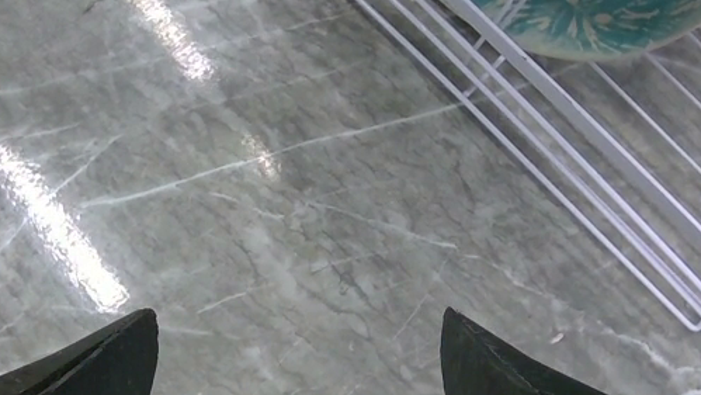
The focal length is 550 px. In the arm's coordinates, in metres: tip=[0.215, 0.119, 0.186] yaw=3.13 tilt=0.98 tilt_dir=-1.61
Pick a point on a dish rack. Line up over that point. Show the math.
Dish rack: pixel (637, 142)
Where the gripper would land: (296, 318)
Error right in the image ≈ 0.216 m
Error up in the image ≈ 0.112 m
Image right, in the arm's axes = (cos(yaw), sin(yaw)) = (cos(3.13), sin(3.13)) = (-1.000, 0.012)
Image up, in the arm's axes = (-sin(yaw), cos(yaw)) = (-0.012, -1.000)
Move = error right * image right + error up * image up = 0.216 * (-1.000, 0.012) + 0.112 * (-0.012, -1.000) = (-0.217, -0.109) m
Target = tip + move = (0.215, 0.119) + (-0.217, -0.109) = (-0.002, 0.010) m
Distance to move = sqrt((-0.217)^2 + (-0.109)^2) = 0.243 m
Lined up to begin with (within 0.02 m)? 0.243 >= 0.02, so no
